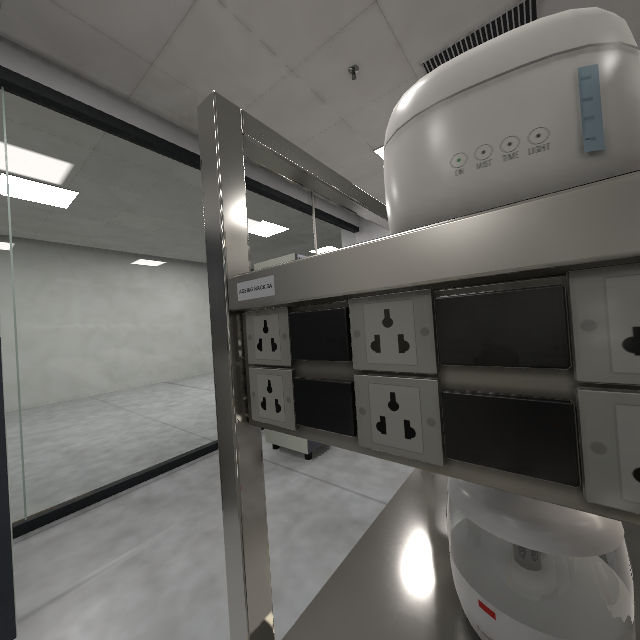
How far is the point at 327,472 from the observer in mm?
1892

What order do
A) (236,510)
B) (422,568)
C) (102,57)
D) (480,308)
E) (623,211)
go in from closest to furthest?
(623,211)
(480,308)
(236,510)
(422,568)
(102,57)

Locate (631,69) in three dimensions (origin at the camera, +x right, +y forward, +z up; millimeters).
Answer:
(212, 192, 171)

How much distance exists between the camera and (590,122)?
0.621 ft

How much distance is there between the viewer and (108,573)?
1200mm

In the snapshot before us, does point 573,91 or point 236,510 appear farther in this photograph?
point 236,510

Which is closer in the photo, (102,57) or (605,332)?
(605,332)

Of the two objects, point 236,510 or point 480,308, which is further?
point 236,510

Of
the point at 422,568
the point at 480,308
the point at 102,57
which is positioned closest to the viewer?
the point at 480,308

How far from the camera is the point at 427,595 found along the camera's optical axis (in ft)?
1.326

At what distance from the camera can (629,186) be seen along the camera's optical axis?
0.434ft

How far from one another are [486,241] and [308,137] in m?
2.804

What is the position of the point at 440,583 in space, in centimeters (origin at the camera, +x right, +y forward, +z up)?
(18.0, 42.1, -39.3)

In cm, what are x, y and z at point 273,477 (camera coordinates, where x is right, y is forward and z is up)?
(-30.9, 187.5, -104.5)

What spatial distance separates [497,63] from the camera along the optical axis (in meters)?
0.211

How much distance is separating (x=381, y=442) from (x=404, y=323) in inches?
3.85

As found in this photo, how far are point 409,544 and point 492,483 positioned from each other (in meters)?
0.426

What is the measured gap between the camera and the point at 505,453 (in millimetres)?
174

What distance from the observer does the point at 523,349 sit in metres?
0.166

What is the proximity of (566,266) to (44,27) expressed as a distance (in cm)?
254.8

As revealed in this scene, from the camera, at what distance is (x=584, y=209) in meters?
0.142

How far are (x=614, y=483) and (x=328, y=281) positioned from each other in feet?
0.686

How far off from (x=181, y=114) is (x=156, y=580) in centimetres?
281.2
